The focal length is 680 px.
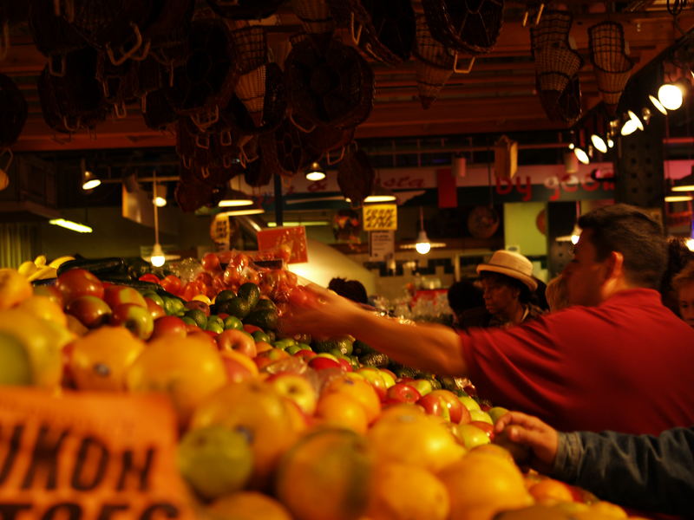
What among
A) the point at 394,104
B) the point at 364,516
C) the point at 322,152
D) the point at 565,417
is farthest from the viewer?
the point at 394,104

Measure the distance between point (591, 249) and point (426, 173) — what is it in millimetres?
9494

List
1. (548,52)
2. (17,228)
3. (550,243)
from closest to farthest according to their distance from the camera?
1. (548,52)
2. (550,243)
3. (17,228)

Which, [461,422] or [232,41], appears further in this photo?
[232,41]

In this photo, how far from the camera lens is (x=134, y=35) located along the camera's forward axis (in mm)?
2525

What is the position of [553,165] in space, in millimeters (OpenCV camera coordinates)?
(3523, -1624, 11562)

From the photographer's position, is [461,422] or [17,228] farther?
[17,228]

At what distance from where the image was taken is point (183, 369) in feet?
3.28

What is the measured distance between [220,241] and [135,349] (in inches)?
344

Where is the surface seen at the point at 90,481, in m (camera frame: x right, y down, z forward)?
(-0.28, 0.24, 0.74)

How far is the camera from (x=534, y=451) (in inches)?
62.4

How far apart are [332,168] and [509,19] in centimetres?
690

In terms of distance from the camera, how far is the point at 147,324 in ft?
5.72

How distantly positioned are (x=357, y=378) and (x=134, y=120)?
5679 millimetres

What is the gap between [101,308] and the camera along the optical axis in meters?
1.72

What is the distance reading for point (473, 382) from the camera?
1961 mm

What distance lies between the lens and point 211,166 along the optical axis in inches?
200

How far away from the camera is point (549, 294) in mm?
3941

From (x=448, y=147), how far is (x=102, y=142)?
16.4ft

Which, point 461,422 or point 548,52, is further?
point 548,52

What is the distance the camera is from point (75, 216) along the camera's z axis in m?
15.4

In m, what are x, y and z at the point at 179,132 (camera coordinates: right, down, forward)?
(-1.15, -0.87, 4.62)

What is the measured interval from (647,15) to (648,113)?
163 cm
